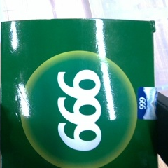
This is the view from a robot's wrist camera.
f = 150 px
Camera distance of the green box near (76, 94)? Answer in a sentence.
The distance from the camera to the green box near (76, 94) is 0.071 m.
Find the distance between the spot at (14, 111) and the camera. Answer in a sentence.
The distance from the camera to the spot at (14, 111) is 0.066 m.
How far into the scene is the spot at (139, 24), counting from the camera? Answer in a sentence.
As far as I can tell, the spot at (139, 24) is 0.077 m from the camera.
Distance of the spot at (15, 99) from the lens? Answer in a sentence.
Along the camera's viewing axis, the spot at (15, 99) is 0.066 m out.
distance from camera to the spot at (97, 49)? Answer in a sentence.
The spot at (97, 49) is at a depth of 0.073 m.
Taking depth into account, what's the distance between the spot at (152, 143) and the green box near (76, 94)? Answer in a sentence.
The straight-line distance between the spot at (152, 143) and the green box near (76, 94) is 0.044 m.
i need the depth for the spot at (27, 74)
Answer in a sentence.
The range from the camera to the spot at (27, 74) is 0.067 m.
